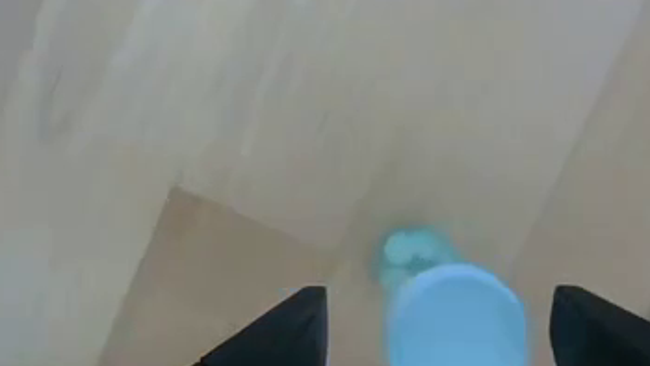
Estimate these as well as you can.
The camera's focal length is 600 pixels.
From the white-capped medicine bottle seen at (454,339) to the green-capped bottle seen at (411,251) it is 54 millimetres.
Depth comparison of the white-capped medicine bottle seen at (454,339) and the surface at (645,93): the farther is the surface at (645,93).
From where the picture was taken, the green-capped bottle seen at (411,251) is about 162 millimetres away.
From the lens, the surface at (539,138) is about 165 millimetres away.
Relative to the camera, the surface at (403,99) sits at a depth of 164 millimetres.
